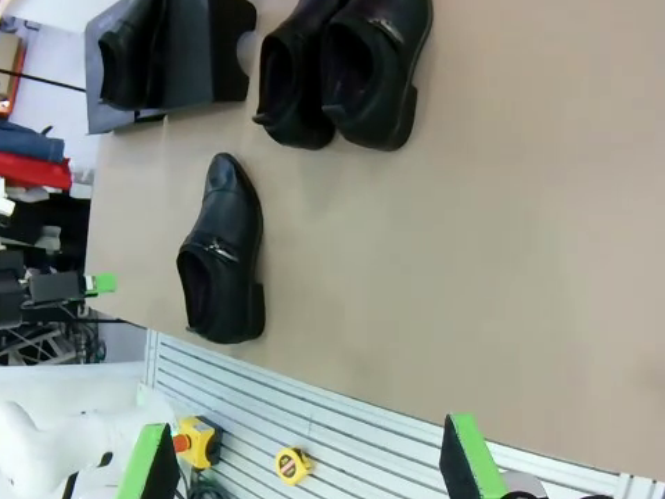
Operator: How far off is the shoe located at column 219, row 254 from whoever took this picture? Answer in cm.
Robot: 63.4 cm
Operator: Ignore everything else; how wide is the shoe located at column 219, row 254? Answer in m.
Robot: 0.105 m
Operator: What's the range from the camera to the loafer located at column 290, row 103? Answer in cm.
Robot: 54.7 cm
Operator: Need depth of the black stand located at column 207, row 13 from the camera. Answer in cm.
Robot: 64.7 cm
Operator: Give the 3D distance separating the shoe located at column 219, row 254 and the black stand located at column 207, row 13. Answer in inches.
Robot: 14.0 in
